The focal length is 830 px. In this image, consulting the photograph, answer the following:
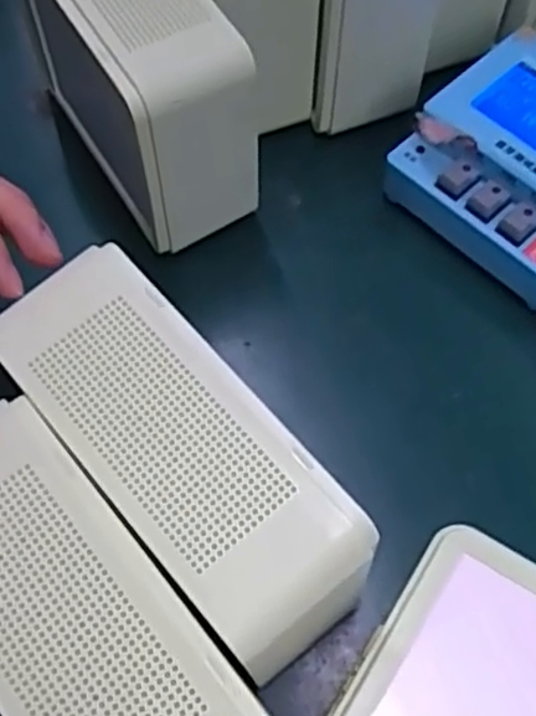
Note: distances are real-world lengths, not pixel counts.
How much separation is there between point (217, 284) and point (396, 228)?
94 millimetres

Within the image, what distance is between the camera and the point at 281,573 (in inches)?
9.07

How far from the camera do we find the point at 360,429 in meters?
0.377

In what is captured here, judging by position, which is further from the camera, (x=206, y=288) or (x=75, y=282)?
(x=206, y=288)

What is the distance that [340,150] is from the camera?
432mm

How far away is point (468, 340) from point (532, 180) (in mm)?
77

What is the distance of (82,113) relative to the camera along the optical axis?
43.4 centimetres

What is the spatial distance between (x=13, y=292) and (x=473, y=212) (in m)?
0.210

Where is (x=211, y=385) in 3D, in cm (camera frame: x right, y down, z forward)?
(-1.8, 0.9, 25.8)

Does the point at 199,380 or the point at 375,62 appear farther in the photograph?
the point at 375,62

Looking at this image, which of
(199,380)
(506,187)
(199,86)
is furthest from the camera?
(506,187)

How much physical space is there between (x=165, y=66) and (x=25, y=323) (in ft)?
0.403

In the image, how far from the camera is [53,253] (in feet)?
0.968

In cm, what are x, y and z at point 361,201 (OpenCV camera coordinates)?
(4.7, -7.9, 41.7)

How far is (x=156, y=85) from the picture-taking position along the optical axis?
324 millimetres

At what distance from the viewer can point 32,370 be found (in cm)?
26.3

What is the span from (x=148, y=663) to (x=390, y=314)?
222mm

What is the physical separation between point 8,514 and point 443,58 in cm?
33.0

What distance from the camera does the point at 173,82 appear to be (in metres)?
0.325

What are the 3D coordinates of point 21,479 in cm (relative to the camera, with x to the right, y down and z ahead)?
(-7.2, 3.6, 24.3)

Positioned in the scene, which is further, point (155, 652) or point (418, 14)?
point (418, 14)

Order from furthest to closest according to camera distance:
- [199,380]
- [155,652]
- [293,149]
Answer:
[293,149] > [199,380] > [155,652]

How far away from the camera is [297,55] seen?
1.293 ft
